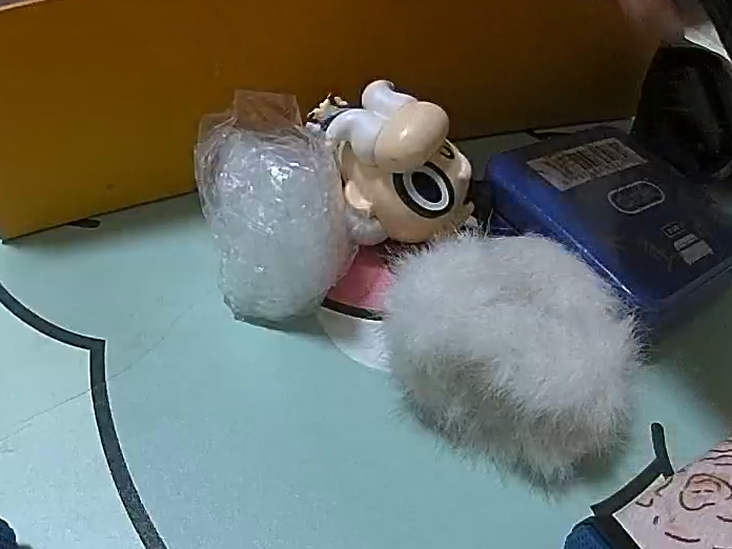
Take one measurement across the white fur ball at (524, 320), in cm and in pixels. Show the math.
Real span ≈ 5.2 cm
Edges: (460, 451), (561, 246)
Span in the image = √((561 - 460)² + (451 - 246)²) = 229 px
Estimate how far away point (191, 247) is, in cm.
17.7
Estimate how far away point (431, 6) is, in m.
0.169
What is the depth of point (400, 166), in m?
0.150
